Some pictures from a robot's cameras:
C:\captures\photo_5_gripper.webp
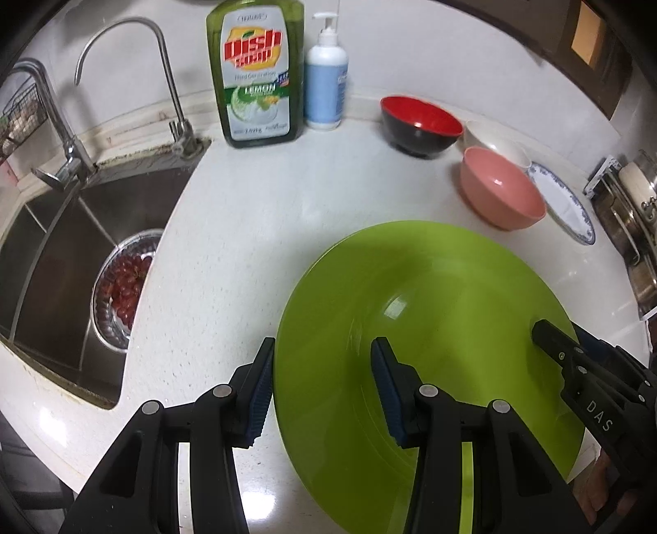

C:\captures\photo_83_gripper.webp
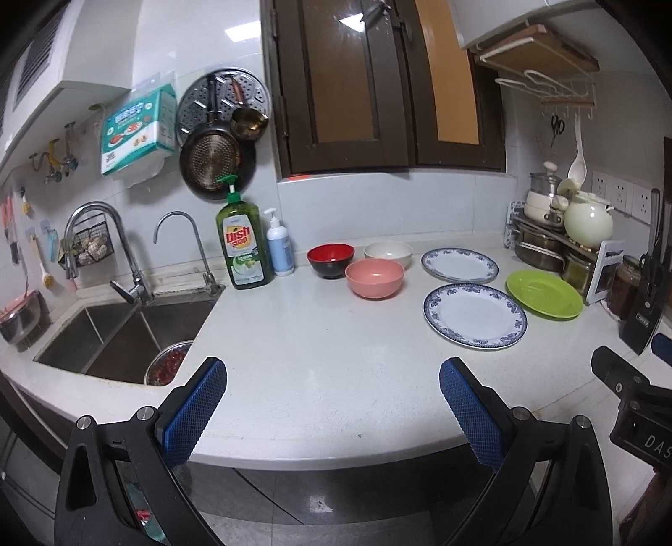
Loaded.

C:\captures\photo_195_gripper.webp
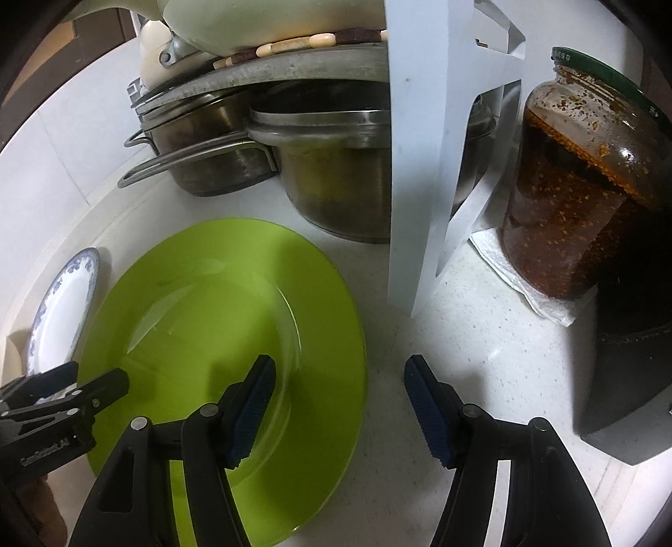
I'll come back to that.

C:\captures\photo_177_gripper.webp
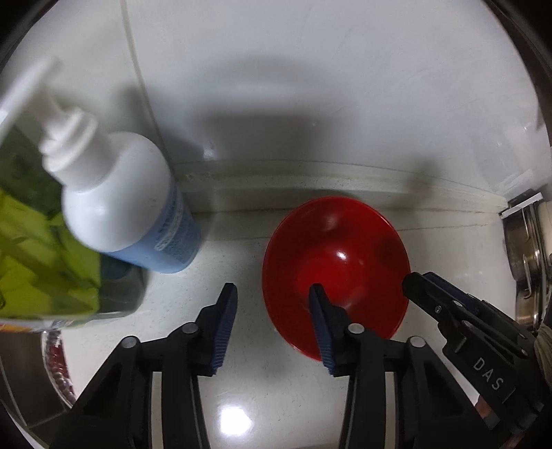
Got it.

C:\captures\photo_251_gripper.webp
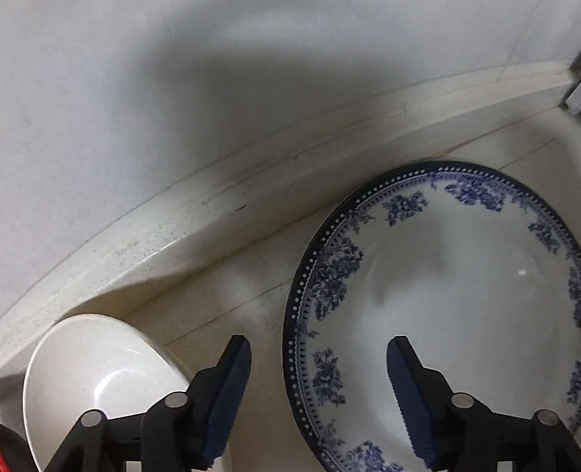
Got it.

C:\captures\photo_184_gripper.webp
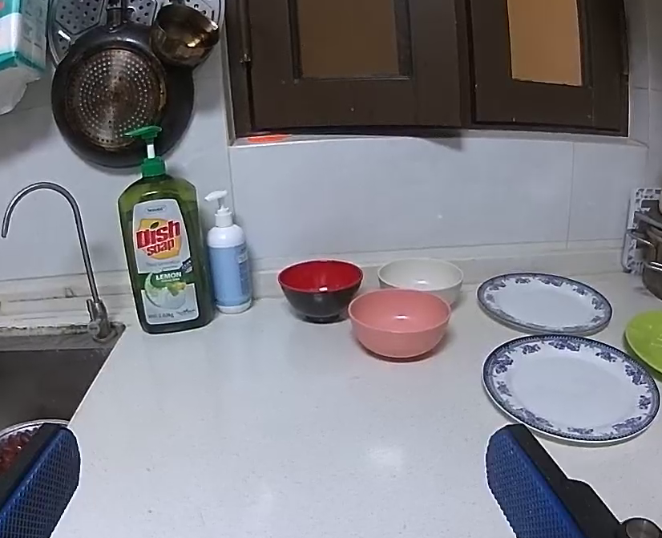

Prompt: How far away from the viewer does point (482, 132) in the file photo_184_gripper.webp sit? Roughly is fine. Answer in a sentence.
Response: The estimated depth of point (482, 132) in the file photo_184_gripper.webp from the camera is 77 centimetres.

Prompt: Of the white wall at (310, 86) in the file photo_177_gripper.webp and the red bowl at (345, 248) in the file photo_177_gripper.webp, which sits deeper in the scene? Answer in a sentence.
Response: Comparing how far the white wall at (310, 86) in the file photo_177_gripper.webp and the red bowl at (345, 248) in the file photo_177_gripper.webp are from the camera, the farther is the red bowl.

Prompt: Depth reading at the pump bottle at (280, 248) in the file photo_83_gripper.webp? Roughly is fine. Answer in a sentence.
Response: The estimated depth of the pump bottle at (280, 248) in the file photo_83_gripper.webp from the camera is 65 centimetres.

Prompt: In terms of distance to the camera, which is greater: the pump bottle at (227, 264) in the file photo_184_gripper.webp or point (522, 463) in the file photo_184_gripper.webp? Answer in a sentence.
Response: Looking at the pump bottle at (227, 264) in the file photo_184_gripper.webp and point (522, 463) in the file photo_184_gripper.webp, the one further back is the pump bottle at (227, 264) in the file photo_184_gripper.webp.

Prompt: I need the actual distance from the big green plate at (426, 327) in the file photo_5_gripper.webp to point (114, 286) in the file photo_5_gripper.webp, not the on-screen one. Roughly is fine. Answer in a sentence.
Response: The distance from the big green plate at (426, 327) in the file photo_5_gripper.webp to point (114, 286) in the file photo_5_gripper.webp is 50 centimetres.

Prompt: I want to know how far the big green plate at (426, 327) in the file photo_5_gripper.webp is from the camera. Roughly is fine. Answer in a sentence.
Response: Relative to the camera, the big green plate at (426, 327) in the file photo_5_gripper.webp sits at a depth of 14 centimetres.

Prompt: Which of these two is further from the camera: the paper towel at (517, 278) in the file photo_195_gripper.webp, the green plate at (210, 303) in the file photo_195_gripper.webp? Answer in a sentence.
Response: Comparing the green plate at (210, 303) in the file photo_195_gripper.webp and the paper towel at (517, 278) in the file photo_195_gripper.webp, the more distant object is the green plate.

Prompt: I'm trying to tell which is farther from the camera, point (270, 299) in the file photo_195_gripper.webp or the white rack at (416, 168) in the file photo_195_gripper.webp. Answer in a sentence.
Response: For point (270, 299) in the file photo_195_gripper.webp versus the white rack at (416, 168) in the file photo_195_gripper.webp, the deeper object is point (270, 299) in the file photo_195_gripper.webp.

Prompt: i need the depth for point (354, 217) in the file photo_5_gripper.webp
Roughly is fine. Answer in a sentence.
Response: Along the camera's viewing axis, point (354, 217) in the file photo_5_gripper.webp is 24 centimetres out.

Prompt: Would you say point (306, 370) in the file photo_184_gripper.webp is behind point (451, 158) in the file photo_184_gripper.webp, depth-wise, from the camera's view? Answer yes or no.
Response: No.

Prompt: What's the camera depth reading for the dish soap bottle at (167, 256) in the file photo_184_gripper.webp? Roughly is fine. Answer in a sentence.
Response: The dish soap bottle at (167, 256) in the file photo_184_gripper.webp lies at roughly 64 centimetres from the camera.

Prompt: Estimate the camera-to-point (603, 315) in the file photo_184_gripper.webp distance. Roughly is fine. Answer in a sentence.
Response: Seen from the camera, point (603, 315) in the file photo_184_gripper.webp lies at a depth of 65 centimetres.

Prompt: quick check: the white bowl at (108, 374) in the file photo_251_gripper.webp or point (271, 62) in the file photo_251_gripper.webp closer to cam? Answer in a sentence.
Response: Measured from the camera, the closer of the white bowl at (108, 374) in the file photo_251_gripper.webp and point (271, 62) in the file photo_251_gripper.webp is point (271, 62) in the file photo_251_gripper.webp.

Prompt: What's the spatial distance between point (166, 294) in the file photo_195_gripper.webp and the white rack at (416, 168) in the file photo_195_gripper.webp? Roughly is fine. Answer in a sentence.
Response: The real-world distance between point (166, 294) in the file photo_195_gripper.webp and the white rack at (416, 168) in the file photo_195_gripper.webp is approximately 18 centimetres.

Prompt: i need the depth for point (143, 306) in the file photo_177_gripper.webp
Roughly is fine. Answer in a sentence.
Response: From the lens, point (143, 306) in the file photo_177_gripper.webp is about 16 centimetres away.

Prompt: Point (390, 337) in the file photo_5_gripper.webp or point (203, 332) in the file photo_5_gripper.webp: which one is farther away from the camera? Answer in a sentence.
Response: As for point (390, 337) in the file photo_5_gripper.webp and point (203, 332) in the file photo_5_gripper.webp, the farther away is point (203, 332) in the file photo_5_gripper.webp.

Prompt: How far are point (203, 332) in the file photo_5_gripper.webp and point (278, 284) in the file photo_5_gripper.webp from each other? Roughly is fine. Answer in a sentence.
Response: Measured point to point, point (203, 332) in the file photo_5_gripper.webp and point (278, 284) in the file photo_5_gripper.webp are 7 centimetres apart.

